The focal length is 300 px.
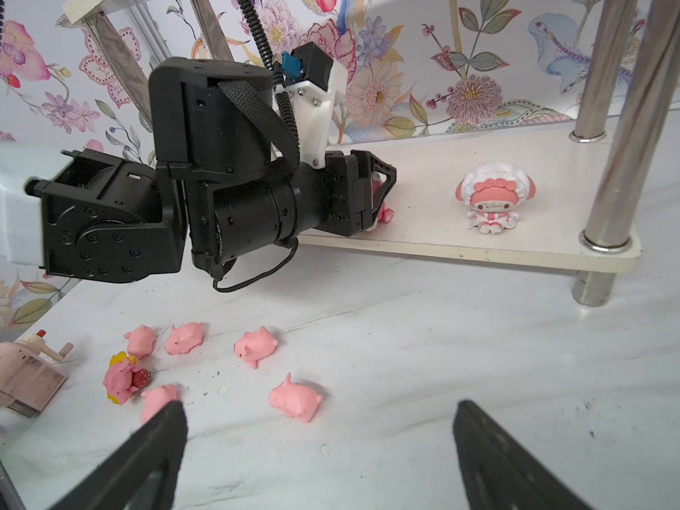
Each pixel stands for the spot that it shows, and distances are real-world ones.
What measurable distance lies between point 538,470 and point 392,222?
290mm

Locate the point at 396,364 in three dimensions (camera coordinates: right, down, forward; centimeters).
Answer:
(5.4, 10.0, 30.5)

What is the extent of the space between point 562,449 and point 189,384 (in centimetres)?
36.1

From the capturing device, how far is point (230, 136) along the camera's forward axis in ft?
0.530

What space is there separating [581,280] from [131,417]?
49.0 centimetres

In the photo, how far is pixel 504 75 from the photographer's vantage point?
0.530 meters

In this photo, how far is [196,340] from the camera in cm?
38.4

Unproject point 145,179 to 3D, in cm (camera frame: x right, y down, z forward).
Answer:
(-13.5, -4.9, 19.6)

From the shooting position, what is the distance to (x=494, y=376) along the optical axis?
0.274m

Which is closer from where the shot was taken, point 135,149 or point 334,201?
point 334,201

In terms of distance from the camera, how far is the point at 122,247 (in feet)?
0.562

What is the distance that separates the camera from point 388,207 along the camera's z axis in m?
0.369

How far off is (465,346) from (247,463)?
22.8 cm

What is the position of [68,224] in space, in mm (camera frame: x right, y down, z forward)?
(-153, -16, 157)

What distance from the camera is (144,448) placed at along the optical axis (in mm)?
72

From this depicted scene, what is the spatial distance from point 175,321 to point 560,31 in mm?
710

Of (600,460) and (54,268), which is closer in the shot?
(54,268)

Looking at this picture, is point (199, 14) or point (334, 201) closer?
point (334, 201)

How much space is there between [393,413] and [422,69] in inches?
21.90

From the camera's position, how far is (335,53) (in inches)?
23.88

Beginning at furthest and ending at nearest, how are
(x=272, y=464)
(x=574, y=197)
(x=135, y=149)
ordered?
1. (x=135, y=149)
2. (x=574, y=197)
3. (x=272, y=464)

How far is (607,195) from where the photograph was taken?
0.735ft

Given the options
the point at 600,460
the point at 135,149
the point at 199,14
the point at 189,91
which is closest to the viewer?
the point at 189,91
